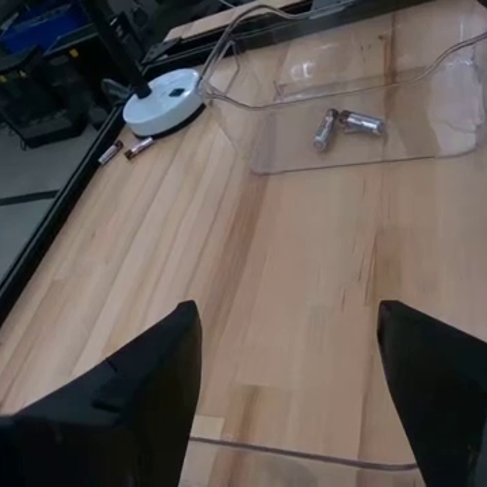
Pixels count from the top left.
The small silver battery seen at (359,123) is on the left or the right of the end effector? For the small silver battery seen at (359,123), it's right.
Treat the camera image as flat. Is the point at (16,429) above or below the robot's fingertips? The point at (16,429) appears below the robot's fingertips in the camera image.
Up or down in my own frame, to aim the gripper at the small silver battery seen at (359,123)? In the gripper frame, the vertical direction toward the small silver battery seen at (359,123) is up.
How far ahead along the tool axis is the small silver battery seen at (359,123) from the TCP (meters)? Close to 0.288 meters.
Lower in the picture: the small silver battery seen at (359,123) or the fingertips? In the picture, the fingertips appear lower than the small silver battery seen at (359,123).
